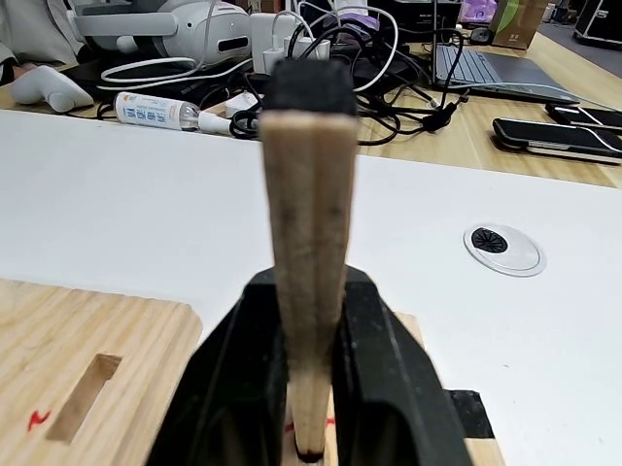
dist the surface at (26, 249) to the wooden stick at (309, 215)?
Roughly 267 mm in a straight line.
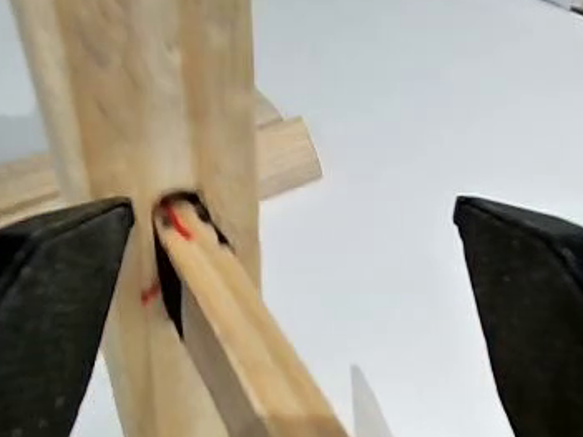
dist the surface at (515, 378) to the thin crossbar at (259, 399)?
Roughly 40 mm in a straight line.
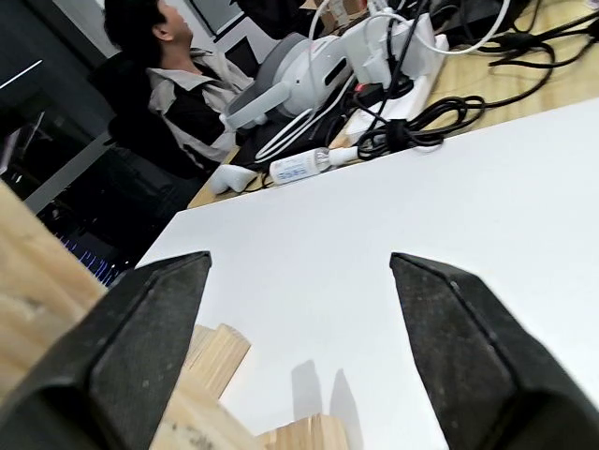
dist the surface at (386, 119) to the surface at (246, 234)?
Roughly 238 mm in a straight line.
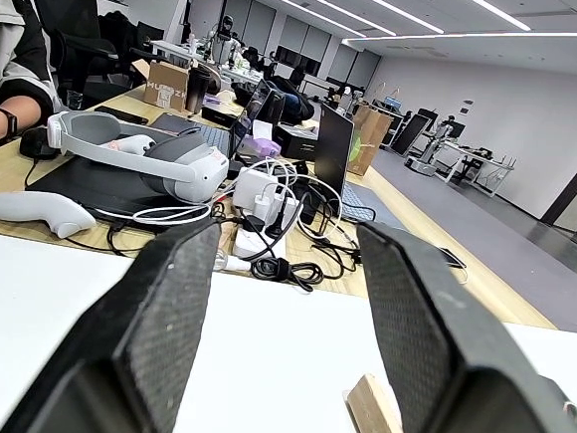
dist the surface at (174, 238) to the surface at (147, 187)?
Roughly 482 mm in a straight line.
